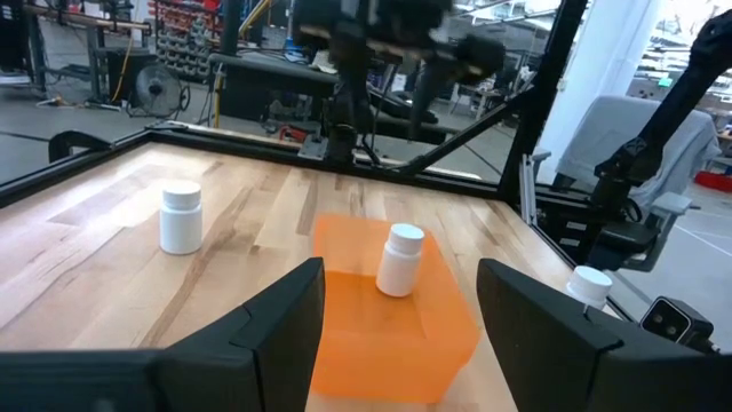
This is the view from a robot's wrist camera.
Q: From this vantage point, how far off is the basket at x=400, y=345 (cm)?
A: 24.6cm
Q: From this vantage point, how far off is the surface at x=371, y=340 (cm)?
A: 24.3cm
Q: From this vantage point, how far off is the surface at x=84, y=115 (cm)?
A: 320.2cm
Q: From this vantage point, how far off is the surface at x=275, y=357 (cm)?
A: 6.5cm
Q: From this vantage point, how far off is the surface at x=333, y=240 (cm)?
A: 40.9cm
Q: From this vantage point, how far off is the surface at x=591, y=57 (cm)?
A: 307.9cm
